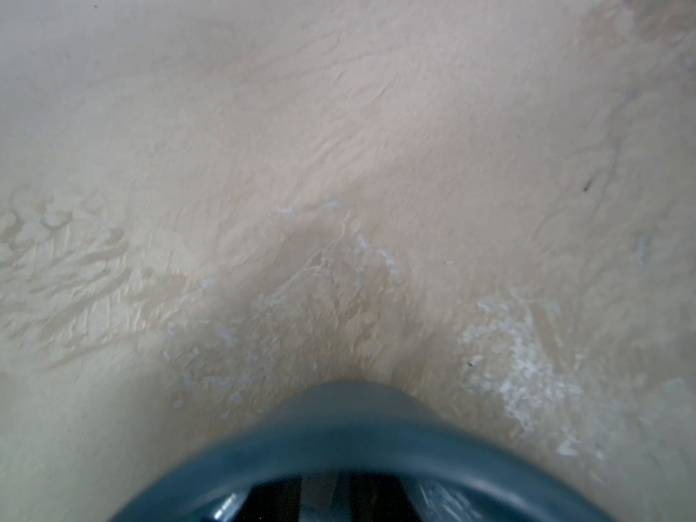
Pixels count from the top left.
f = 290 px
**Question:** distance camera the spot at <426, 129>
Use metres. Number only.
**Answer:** 0.11

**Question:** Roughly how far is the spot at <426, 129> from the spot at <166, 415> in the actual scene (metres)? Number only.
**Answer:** 0.14

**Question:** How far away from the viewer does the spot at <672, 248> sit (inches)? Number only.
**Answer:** 4

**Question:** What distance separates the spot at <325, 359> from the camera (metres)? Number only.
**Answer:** 0.10

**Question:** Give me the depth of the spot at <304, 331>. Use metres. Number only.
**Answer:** 0.11

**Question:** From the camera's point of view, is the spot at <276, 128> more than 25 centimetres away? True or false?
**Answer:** false

